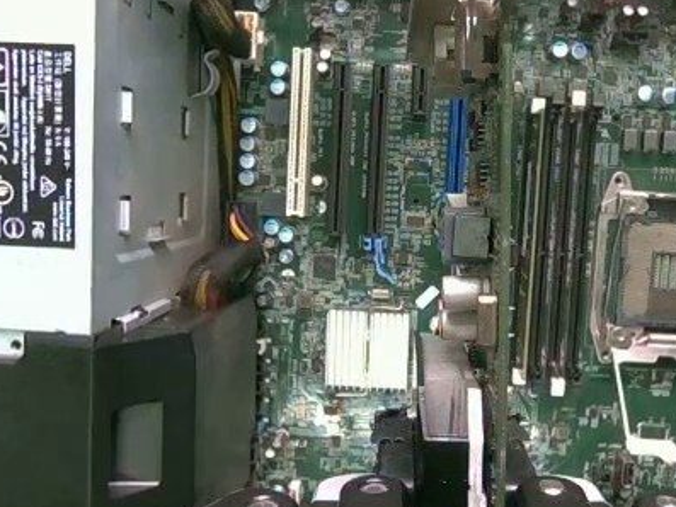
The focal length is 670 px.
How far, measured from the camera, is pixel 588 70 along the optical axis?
33.5 centimetres

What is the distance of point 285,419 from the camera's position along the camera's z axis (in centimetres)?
37.1

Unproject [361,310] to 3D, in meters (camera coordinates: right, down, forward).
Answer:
(0.013, 0.030, 0.360)

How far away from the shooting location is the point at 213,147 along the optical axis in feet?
1.136

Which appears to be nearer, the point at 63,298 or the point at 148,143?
the point at 63,298

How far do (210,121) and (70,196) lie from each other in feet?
0.413

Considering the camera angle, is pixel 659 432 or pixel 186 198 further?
pixel 659 432

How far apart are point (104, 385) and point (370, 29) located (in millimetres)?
219

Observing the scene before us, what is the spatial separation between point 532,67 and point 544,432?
196mm

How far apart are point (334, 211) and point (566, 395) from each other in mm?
159

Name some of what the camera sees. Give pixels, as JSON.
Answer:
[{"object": "gpu", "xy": [457, 48]}]

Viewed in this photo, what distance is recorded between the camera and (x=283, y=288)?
1.196 feet

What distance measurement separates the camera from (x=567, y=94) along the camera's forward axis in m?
0.332

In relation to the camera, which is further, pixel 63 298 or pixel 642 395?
pixel 642 395

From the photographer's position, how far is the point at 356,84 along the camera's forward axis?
35.0 cm

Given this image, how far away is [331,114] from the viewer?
0.351 m

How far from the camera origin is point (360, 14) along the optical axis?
347 millimetres

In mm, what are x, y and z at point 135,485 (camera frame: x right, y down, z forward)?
(-71, 82, 245)
